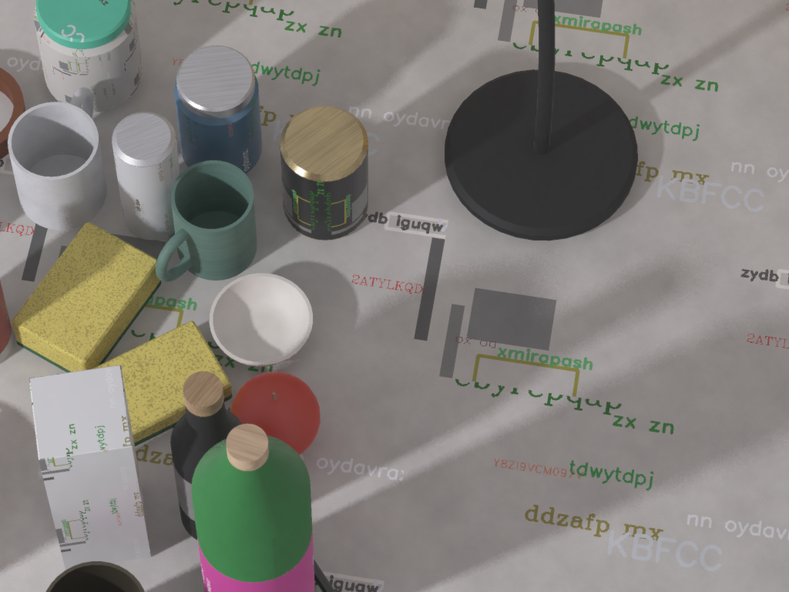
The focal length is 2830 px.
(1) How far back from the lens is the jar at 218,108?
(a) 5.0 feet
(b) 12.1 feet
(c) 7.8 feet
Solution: (c) 7.8 feet
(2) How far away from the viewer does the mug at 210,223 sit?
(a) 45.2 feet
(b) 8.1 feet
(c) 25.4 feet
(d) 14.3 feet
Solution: (b) 8.1 feet
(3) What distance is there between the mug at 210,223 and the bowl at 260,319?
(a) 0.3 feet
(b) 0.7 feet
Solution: (a) 0.3 feet
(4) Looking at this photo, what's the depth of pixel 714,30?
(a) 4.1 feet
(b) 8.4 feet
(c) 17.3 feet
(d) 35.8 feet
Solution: (b) 8.4 feet
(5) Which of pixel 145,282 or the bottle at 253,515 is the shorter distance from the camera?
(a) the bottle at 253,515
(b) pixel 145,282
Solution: (a) the bottle at 253,515
